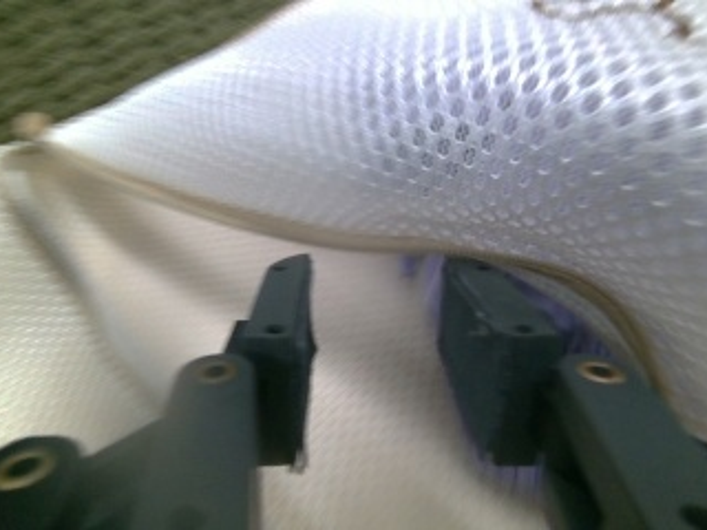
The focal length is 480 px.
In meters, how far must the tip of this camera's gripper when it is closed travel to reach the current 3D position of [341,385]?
0.042

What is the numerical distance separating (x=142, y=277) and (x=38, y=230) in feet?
0.143

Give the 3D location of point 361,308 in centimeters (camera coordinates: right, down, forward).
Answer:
(0.2, 1.4, 15.4)

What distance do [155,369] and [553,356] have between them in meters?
0.126

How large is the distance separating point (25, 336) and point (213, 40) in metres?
0.185

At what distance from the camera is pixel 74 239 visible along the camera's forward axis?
17.9 centimetres

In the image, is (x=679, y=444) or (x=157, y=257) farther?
(x=157, y=257)

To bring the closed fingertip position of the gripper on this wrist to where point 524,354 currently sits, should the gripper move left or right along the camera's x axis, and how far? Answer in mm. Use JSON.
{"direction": "right", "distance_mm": 22}

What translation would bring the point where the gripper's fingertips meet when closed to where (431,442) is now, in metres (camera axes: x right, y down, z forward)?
(0.016, 0.041, 0.017)

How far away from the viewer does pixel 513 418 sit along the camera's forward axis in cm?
7.7

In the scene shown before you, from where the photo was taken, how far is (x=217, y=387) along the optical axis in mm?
66

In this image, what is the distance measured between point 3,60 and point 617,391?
0.845 feet

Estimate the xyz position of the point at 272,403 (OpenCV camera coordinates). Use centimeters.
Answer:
(-1.3, 2.2, 7.6)

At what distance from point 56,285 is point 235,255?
6.6cm

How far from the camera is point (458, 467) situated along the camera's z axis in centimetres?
12.6

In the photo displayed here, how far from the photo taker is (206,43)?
26.2 cm

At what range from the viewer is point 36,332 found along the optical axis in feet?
0.542

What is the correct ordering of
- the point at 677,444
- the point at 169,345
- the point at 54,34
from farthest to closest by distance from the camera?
1. the point at 54,34
2. the point at 169,345
3. the point at 677,444

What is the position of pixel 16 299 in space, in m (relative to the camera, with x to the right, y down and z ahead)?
(-0.122, 0.012, 0.168)

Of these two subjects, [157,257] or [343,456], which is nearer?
[343,456]

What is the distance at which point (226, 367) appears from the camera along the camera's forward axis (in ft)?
0.230

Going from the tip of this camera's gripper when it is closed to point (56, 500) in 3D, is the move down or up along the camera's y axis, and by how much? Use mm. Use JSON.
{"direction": "down", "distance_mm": 20}

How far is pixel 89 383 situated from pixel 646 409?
15.7cm

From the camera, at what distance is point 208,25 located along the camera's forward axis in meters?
0.259

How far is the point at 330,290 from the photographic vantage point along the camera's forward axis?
16.1 centimetres

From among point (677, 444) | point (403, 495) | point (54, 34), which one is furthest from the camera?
point (54, 34)

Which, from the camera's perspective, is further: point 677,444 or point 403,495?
point 403,495
